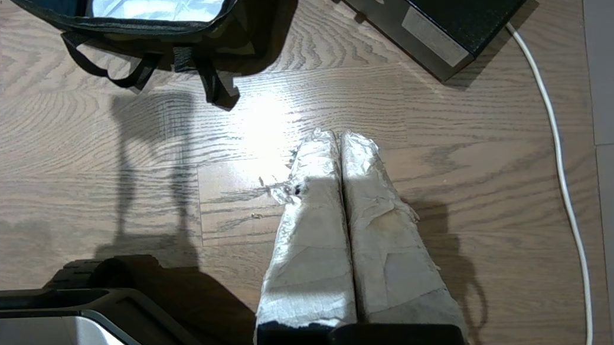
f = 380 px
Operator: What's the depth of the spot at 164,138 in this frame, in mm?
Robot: around 603 millimetres
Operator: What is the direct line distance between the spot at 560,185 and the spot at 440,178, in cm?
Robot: around 17.9 centimetres
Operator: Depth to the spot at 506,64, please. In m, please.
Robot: around 0.576 metres
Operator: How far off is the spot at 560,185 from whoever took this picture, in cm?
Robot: around 56.8 centimetres
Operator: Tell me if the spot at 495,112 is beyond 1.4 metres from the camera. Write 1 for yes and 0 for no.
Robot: 0
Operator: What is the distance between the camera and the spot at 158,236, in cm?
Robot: around 60.3 centimetres
